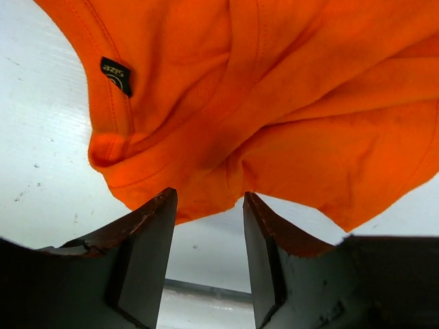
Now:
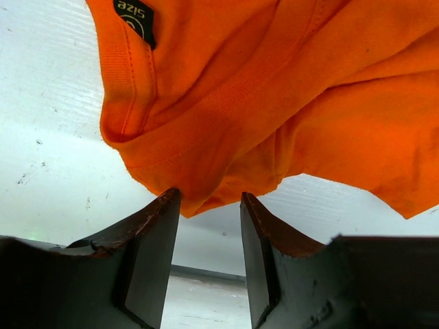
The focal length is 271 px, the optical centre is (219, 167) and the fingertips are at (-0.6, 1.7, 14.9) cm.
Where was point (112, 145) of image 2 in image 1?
[98, 169]
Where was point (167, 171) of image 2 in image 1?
[143, 190]
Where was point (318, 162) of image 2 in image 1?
[270, 184]
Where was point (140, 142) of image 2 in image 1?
[121, 166]
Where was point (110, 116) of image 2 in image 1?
[96, 146]
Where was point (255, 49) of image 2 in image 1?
[211, 95]
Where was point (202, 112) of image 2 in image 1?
[171, 143]
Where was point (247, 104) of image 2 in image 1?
[207, 136]
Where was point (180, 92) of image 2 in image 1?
[153, 128]
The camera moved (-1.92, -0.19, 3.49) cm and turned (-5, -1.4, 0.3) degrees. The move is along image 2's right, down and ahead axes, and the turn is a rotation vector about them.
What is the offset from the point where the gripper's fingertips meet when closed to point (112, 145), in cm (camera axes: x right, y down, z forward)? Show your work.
Match in image 1: (98, 169)
Lens distortion: small
Without the rotation = (98, 169) rotated by (5, 1.4, -0.3) degrees = (105, 146)
Shift in x = 105 - 112 = -7 px, too small to triangulate
Depth by eye ≈ 14.4 cm
Right of the camera = (x - centre x) * depth / focal length = (112 - 219) * 14.4 / 271 = -5.7 cm
Down from the camera = (y - centre y) * depth / focal length = (145 - 167) * 14.4 / 271 = -1.2 cm
Offset = (right, down, depth) - fingertips = (-5.7, -1.2, 14.4) - (-0.6, 1.7, 14.9) = (-5.1, -2.9, -0.5) cm
Would closing now pinch that exact spot? no
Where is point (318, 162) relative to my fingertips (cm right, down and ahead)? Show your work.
Match in image 1: (270, 184)
Lens distortion: small
Without the rotation = (270, 184) rotated by (5, 1.4, -0.3) degrees = (277, 160)
Shift in x = 277 - 318 = -41 px
Pixels from centre = 277 - 219 = 58 px
Depth = (focal length * move right - pixels from centre * move ahead) / shift = (271 * (-1.92) - 58 * 3.49) / (-41) = (-520.32 - 202.42) / (-41) = -722.74 / (-41) = 17.6 cm
Right of the camera = (x - centre x) * depth / focal length = (318 - 219) * 17.6 / 271 = 6.4 cm
Down from the camera = (y - centre y) * depth / focal length = (162 - 167) * 17.6 / 271 = -0.3 cm
Offset = (right, down, depth) - fingertips = (6.4, -0.3, 17.6) - (-0.6, 1.7, 14.9) = (7.0, -2.0, 2.7) cm
Would closing now pinch that exact spot? no
